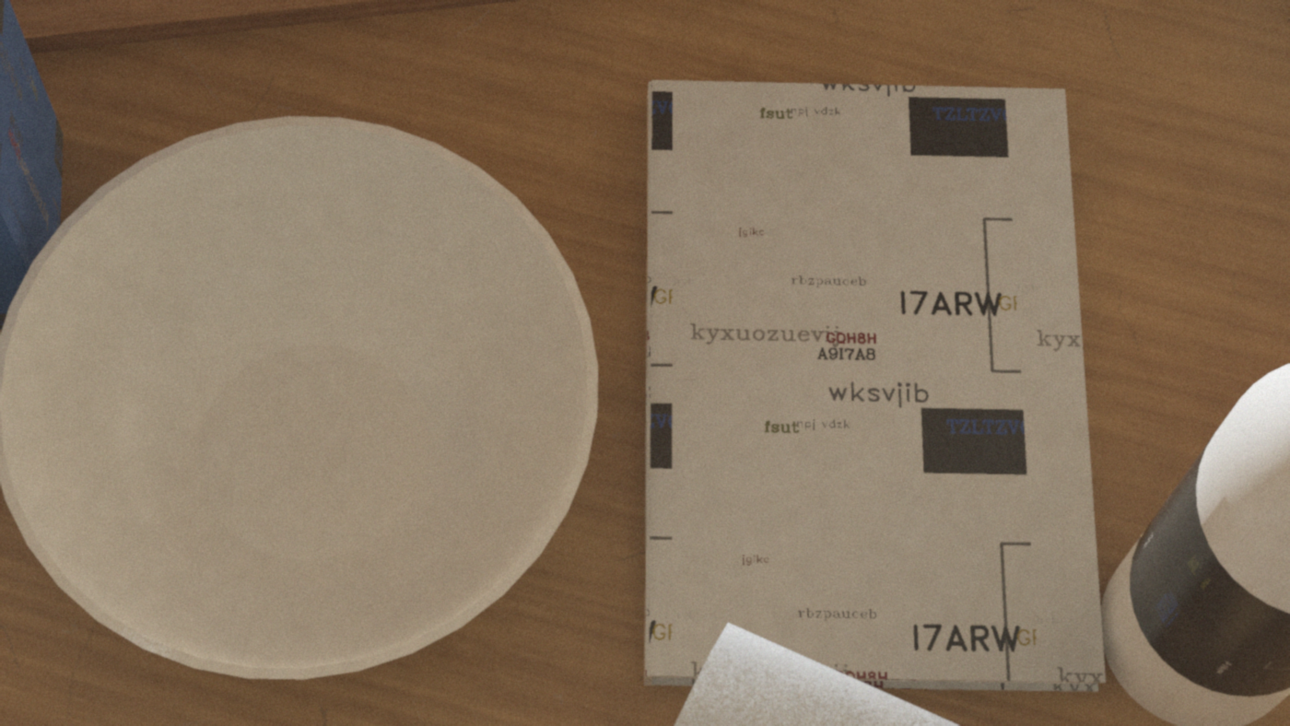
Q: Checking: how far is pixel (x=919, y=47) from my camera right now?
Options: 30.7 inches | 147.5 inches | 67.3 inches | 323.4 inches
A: 30.7 inches
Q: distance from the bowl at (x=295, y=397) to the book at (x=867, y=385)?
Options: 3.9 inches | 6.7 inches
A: 6.7 inches
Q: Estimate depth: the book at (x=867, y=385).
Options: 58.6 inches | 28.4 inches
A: 28.4 inches
